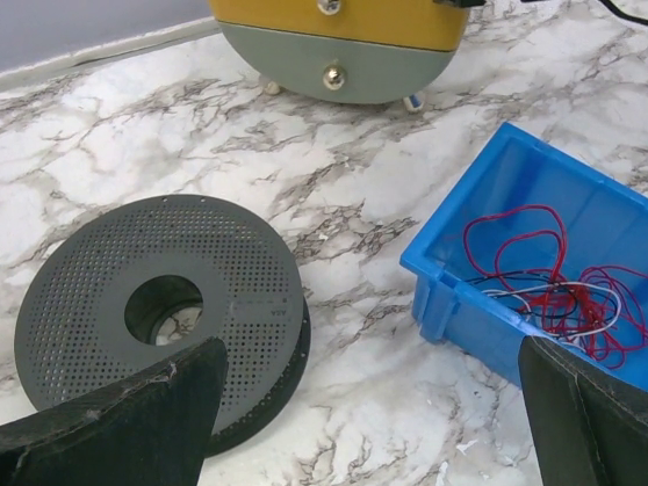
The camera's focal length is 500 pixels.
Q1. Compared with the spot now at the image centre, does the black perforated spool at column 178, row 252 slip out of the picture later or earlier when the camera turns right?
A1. earlier

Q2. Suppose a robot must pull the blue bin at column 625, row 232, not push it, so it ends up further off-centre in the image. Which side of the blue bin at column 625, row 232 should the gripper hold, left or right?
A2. right

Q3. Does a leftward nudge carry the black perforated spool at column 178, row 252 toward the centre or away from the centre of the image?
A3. away from the centre

